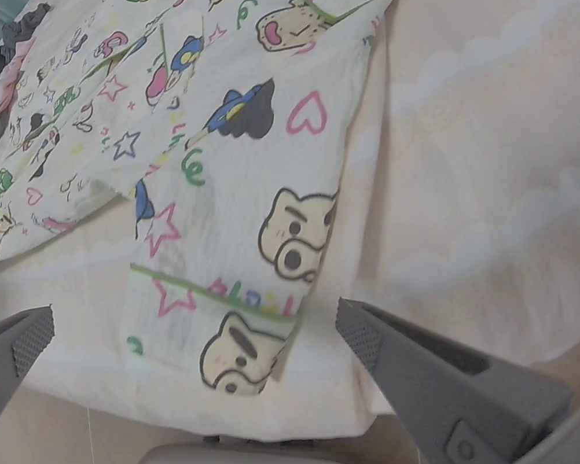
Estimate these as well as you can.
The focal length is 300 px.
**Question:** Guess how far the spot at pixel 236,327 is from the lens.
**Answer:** About 12.9cm

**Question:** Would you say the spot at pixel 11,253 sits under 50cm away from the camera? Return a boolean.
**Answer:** True

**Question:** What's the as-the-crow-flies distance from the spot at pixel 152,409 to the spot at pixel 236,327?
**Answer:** About 10.4cm

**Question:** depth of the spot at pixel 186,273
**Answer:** About 13.8cm

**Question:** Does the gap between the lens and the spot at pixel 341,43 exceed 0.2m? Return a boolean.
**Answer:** False

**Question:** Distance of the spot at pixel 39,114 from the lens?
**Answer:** About 28.1cm

